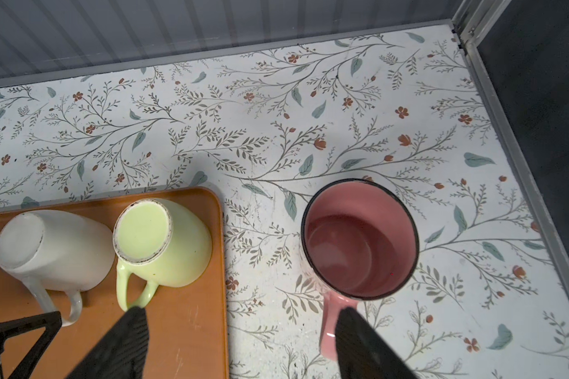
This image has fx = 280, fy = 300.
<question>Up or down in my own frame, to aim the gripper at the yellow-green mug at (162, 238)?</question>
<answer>down</answer>
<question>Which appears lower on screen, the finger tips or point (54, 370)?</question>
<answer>point (54, 370)</answer>
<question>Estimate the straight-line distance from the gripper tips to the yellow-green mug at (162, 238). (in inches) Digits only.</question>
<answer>6.8</answer>
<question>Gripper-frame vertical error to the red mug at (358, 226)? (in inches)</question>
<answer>4.3 down</answer>
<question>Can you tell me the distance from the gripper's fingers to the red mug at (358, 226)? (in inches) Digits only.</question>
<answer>9.9</answer>
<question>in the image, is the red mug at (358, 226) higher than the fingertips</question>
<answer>yes</answer>
